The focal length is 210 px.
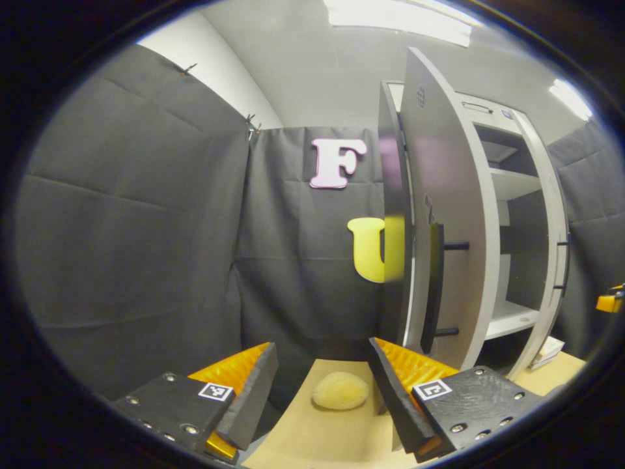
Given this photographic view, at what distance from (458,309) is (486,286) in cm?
5.8

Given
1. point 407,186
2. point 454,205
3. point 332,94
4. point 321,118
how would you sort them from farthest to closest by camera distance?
point 321,118 > point 332,94 > point 407,186 > point 454,205

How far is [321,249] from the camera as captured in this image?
87.6cm

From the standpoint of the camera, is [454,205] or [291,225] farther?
[291,225]

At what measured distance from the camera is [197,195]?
2.277 ft

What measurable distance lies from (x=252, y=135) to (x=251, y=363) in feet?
4.11

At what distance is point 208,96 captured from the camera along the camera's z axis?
27.54 inches

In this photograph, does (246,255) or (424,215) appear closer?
(424,215)

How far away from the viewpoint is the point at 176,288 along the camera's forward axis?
55.6 cm

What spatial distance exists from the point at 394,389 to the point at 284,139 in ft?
3.96

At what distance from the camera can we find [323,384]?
49.1 cm

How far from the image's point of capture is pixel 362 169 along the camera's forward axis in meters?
0.95

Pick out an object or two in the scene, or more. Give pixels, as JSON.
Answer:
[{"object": "pale wood-grain table", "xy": [329, 437]}, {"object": "cabinet", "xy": [512, 195]}]

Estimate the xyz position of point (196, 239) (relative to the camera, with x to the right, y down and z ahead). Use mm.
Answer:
(-422, 19, 677)

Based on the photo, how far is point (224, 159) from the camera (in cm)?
84.6

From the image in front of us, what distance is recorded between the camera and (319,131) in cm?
105.7

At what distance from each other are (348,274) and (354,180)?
19.37 inches

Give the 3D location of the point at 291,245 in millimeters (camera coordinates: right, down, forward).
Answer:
(-91, 55, 885)
